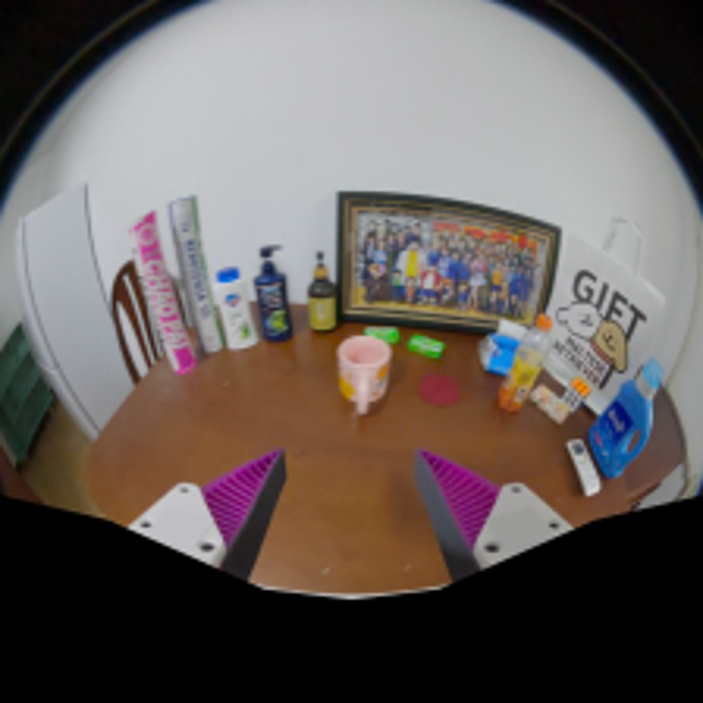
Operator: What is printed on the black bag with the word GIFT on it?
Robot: The bag is white, with cartoon dogs on it.
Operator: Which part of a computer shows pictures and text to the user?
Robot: The monitor, or screen
Operator: To grasp the pink cup located at (365, 375), what opening width is needed (inches)?
Robot: 3.4
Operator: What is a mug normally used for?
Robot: It is used for drinking hot or cold drinks.
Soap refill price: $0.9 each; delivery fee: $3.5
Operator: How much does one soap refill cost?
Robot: $0.9
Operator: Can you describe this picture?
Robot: A gripper with purple-lined fingers reaches over a brown table holding a pink mug, several bottles, a framed group photo and a gift bag.
